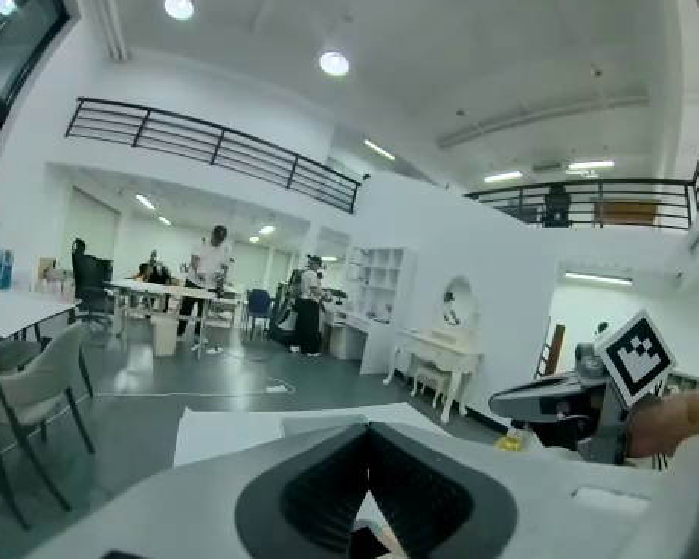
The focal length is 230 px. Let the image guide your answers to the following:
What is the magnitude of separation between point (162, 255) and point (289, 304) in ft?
9.250

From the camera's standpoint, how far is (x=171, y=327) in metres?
2.295

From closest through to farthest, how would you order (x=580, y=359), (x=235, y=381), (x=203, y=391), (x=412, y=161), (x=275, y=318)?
1. (x=580, y=359)
2. (x=203, y=391)
3. (x=235, y=381)
4. (x=275, y=318)
5. (x=412, y=161)

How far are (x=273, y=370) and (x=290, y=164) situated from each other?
11.880ft

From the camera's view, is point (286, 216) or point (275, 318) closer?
point (275, 318)

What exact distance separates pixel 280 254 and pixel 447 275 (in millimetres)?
3519

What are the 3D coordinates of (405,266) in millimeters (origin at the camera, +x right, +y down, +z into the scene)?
(725, -177, 2970)

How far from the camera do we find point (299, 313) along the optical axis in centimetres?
329.8

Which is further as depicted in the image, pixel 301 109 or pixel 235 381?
pixel 301 109

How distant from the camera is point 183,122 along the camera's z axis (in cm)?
303.5

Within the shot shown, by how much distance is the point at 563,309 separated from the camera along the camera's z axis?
2124 millimetres

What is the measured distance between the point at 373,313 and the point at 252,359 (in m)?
1.717

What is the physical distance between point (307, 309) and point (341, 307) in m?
0.499

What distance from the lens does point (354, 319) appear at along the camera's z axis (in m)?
3.172

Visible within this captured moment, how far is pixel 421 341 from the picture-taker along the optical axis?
2.450 m

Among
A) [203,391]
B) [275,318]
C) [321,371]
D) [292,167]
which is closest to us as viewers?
[203,391]

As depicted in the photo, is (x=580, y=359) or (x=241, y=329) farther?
(x=241, y=329)

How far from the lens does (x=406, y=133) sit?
4.499m

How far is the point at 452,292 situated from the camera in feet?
8.187

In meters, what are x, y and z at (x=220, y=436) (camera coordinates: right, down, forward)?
(-0.294, 0.337, 0.413)

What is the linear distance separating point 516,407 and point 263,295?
3.791 m

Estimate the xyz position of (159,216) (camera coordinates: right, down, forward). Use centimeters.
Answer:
(-368.9, -129.8, 383.6)

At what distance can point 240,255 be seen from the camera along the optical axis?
4558mm
